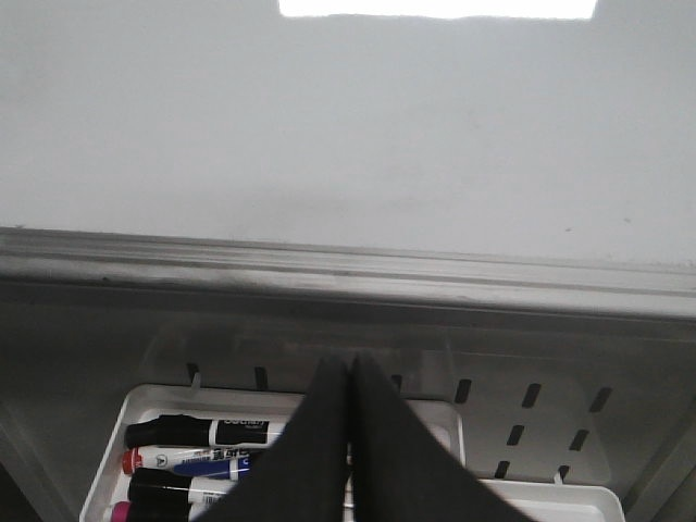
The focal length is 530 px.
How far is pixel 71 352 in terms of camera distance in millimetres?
314

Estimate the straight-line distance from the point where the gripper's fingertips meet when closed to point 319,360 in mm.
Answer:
187

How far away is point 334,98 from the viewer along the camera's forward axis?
0.671ft

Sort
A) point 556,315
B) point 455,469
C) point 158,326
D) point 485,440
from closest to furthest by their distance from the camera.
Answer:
point 455,469, point 556,315, point 158,326, point 485,440

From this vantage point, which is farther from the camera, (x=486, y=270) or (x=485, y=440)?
(x=485, y=440)

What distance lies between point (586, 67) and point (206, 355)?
23.8cm

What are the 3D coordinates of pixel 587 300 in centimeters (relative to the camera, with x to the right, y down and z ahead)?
(8.5, 1.8, 19.2)

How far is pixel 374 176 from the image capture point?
0.665 feet

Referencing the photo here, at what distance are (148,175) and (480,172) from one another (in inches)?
4.98

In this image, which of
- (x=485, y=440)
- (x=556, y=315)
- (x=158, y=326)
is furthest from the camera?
(x=485, y=440)

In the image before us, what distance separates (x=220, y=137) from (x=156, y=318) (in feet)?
0.406

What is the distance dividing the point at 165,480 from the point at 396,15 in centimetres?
25.6

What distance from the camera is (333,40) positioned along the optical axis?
204 millimetres

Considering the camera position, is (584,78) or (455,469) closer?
(455,469)

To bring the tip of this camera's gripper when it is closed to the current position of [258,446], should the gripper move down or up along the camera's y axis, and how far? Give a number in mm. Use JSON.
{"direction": "down", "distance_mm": 78}

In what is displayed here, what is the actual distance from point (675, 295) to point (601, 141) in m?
0.061

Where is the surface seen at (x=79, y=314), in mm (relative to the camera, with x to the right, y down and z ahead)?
(-146, 35, 287)

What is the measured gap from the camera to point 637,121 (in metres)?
0.197

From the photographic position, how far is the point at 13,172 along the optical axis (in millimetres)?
208

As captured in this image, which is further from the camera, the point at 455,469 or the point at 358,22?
the point at 358,22

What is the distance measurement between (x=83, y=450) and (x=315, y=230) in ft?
1.003

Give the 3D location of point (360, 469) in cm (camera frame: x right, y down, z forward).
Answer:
(0.1, 3.8, 9.3)

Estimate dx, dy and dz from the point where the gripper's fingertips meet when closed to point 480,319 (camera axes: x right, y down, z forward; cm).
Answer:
(4.8, -0.5, 8.4)

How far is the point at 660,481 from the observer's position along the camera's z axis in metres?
0.349

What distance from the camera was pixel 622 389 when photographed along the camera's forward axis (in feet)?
0.964

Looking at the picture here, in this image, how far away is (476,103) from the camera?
0.661ft

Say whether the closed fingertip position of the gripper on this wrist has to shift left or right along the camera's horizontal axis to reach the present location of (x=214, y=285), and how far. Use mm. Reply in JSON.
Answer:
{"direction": "left", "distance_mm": 52}
